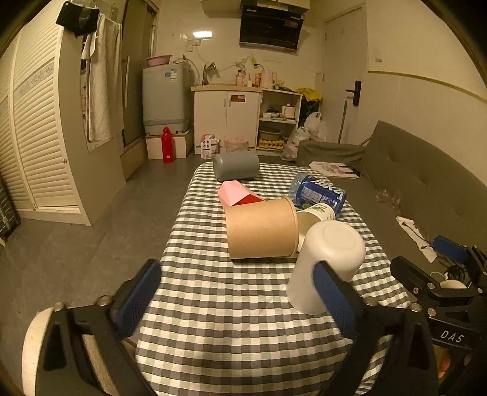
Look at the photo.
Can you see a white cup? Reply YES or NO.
YES
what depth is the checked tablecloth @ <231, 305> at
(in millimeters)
~200 millimeters
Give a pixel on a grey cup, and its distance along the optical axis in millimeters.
<236, 166>, 431 millimeters
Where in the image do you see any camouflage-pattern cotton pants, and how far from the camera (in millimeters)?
Not found
